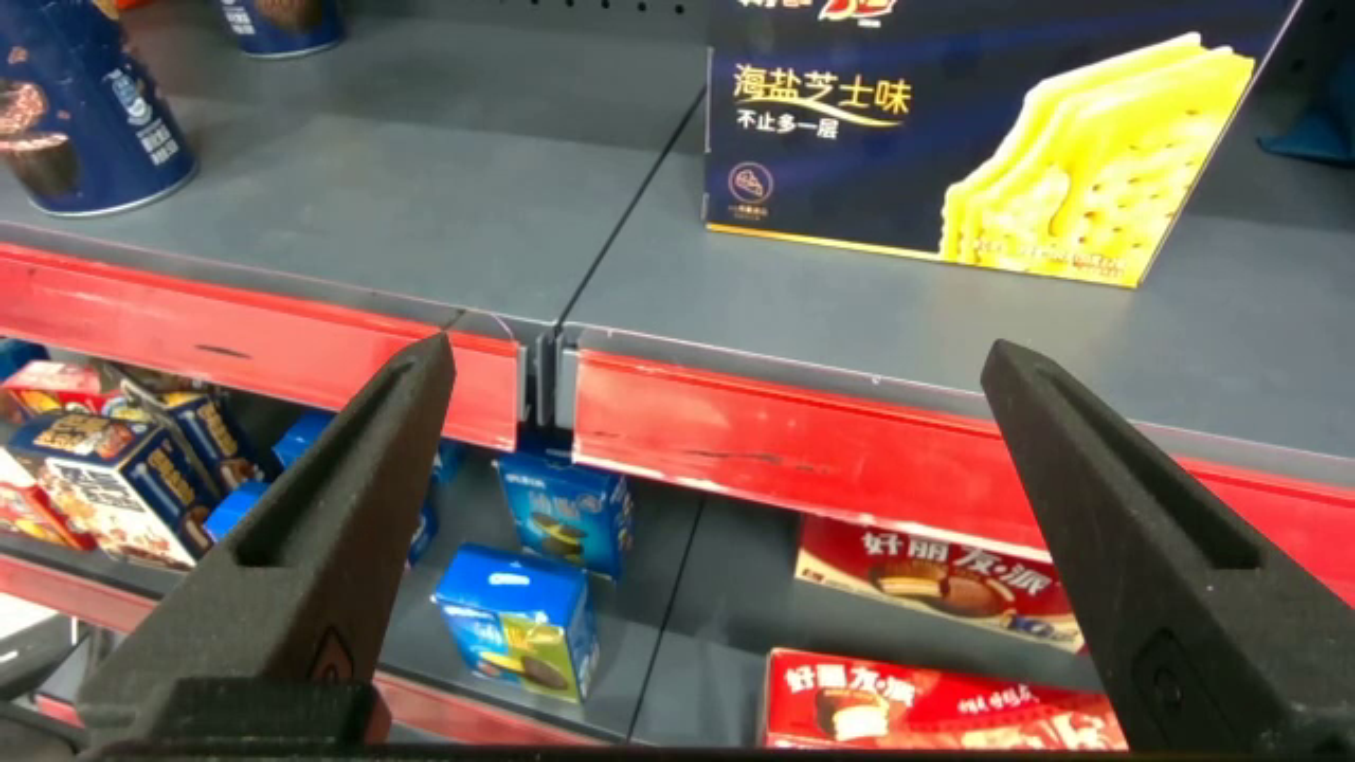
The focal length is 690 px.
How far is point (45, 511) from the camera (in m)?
0.601
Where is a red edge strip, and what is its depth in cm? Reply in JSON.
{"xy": [449, 716], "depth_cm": 55.2}
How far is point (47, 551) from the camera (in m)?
0.632
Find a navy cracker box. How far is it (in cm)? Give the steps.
Location: (981, 134)
Endpoints: (708, 143), (1214, 143)
Apparent size = 1214 - 708 = 506 px
Real size ≈ 17.7 cm
Depth = focal length × real size / apparent size = 690 × 17.7 / 506 = 24.1 cm
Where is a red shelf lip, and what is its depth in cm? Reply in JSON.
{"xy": [299, 350], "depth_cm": 27.4}
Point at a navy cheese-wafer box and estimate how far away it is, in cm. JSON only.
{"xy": [111, 468], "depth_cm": 53.6}
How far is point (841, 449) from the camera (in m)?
0.236
